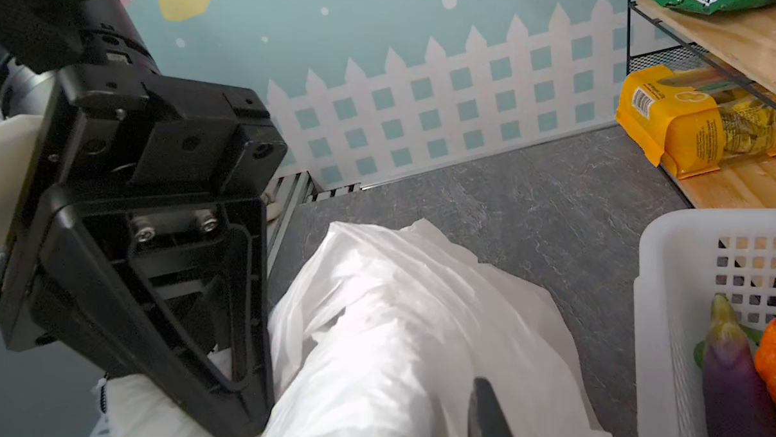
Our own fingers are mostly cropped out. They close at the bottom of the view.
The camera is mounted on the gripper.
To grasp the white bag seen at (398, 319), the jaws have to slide left.
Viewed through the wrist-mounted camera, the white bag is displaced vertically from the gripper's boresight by 0.1 centimetres up.
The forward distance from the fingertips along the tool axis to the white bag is 2.4 centimetres.
